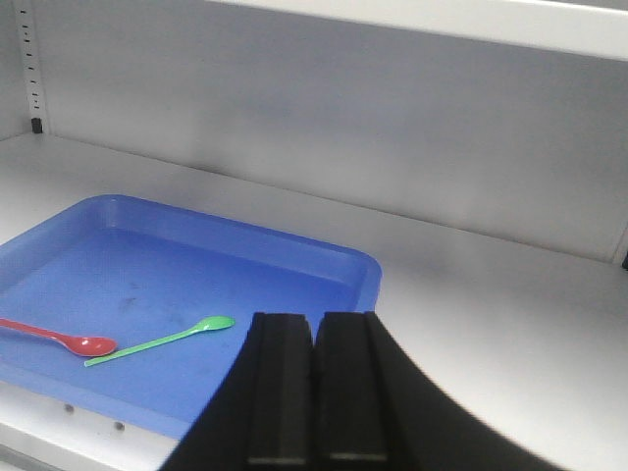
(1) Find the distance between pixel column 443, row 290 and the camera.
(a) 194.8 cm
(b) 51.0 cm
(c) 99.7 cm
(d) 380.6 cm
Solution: b
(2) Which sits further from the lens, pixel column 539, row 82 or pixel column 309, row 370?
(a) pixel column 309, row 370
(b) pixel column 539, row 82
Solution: b
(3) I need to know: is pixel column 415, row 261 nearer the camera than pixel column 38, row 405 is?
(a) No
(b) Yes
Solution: a
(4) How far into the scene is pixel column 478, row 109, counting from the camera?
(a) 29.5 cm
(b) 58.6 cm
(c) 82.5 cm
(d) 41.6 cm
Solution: b
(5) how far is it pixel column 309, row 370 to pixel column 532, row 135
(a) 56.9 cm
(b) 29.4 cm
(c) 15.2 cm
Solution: a
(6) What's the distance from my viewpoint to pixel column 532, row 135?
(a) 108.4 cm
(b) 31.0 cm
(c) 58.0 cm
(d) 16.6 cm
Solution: c
